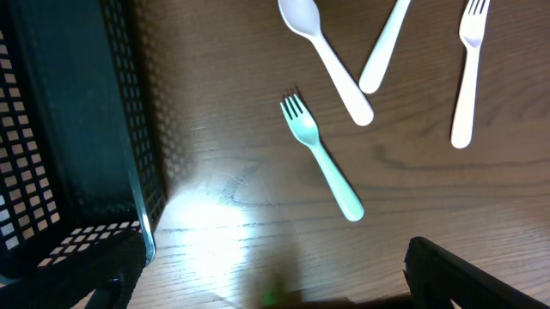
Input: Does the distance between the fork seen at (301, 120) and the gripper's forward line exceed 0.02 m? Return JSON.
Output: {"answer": true}
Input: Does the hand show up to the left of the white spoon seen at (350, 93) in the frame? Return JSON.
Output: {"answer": true}
